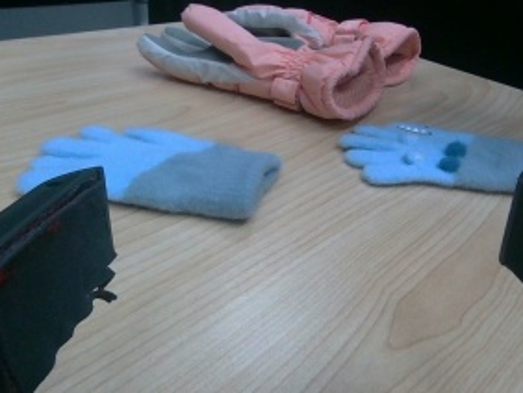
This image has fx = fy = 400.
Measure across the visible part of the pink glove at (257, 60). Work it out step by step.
Real size ~ 21.4 cm
Endpoints: (141, 38), (381, 84)
Apparent size = sqrt((381 - 141)**2 + (84 - 38)**2) = 244 px
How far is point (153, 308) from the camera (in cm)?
15.6
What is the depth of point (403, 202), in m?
0.230
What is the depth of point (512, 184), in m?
0.245
